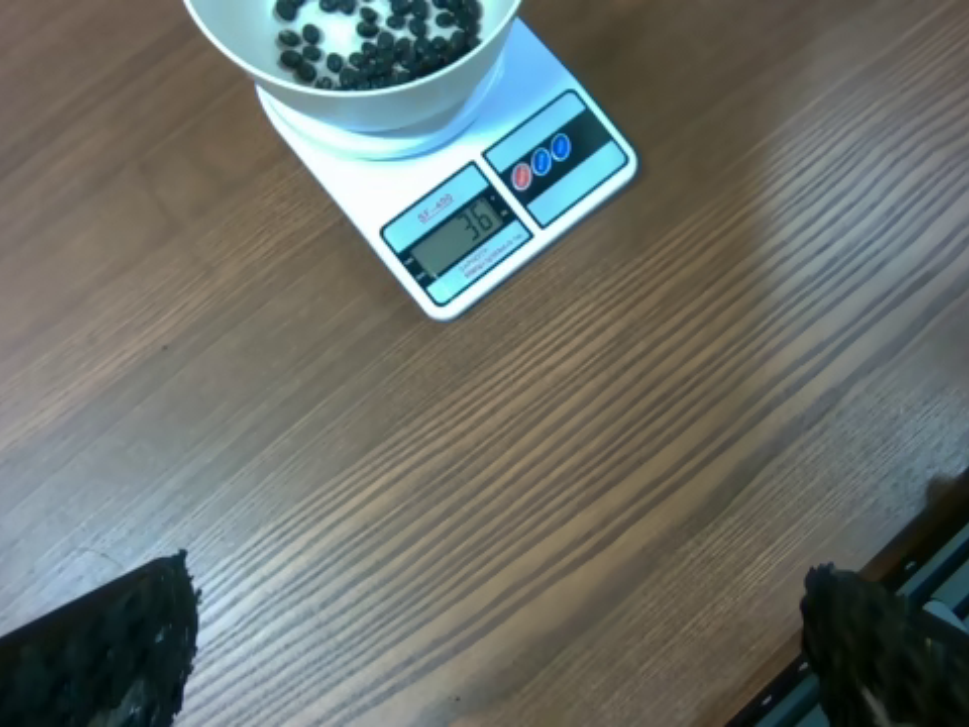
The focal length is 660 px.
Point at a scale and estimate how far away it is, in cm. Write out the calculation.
Position in the image: (461, 198)
Opposite edges: (346, 213), (548, 51)
Apparent span = sqrt((548 - 346)^2 + (213 - 51)^2) = 259 px
Actual span: about 15.0 cm
Depth = focal length * actual span / apparent span = 660 * 15.0 / 259 = 38.2 cm
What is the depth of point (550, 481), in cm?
36.0
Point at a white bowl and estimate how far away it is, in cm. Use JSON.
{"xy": [428, 93], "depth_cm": 29.8}
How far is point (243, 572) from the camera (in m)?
0.347
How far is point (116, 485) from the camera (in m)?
0.352
